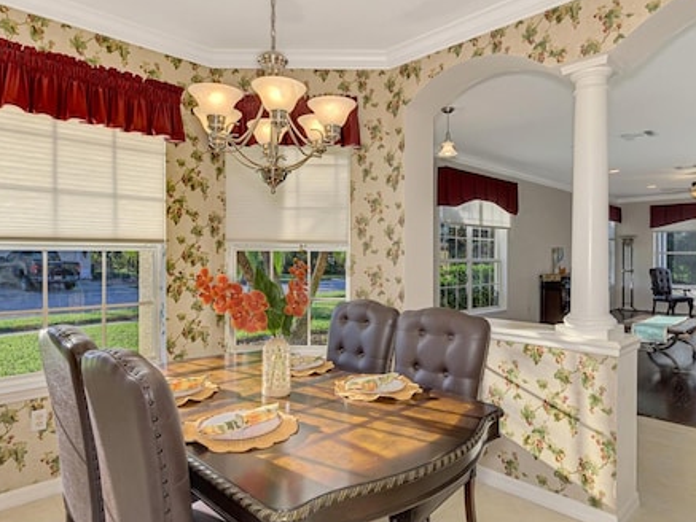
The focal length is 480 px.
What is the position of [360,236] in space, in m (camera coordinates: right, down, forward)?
(0.09, -0.18, 3.37)

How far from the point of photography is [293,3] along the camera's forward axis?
263 centimetres

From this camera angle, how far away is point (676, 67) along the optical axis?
3.38 metres

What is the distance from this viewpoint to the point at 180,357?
10.7 ft

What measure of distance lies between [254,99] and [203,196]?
743 mm

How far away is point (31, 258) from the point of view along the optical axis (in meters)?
2.76

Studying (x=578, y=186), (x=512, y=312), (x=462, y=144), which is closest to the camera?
(x=578, y=186)

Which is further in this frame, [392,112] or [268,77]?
[392,112]

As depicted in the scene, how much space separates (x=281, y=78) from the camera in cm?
178

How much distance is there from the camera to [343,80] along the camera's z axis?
11.0 feet

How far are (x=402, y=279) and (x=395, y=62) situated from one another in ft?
4.81

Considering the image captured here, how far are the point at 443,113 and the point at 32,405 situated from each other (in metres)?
3.88

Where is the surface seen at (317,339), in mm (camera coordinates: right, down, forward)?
(-219, 578, 3583)

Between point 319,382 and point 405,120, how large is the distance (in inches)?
73.9

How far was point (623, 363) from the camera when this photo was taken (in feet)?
7.68

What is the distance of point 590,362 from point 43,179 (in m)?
3.05

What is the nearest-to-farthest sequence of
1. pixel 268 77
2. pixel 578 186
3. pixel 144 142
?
pixel 268 77 → pixel 578 186 → pixel 144 142

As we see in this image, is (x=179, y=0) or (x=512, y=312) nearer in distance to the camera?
(x=179, y=0)

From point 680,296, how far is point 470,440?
33.8 feet

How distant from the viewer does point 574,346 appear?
7.97 ft

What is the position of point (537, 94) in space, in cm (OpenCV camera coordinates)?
(159, -140, 396)

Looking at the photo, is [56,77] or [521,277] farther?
[521,277]

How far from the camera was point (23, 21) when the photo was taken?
261 centimetres
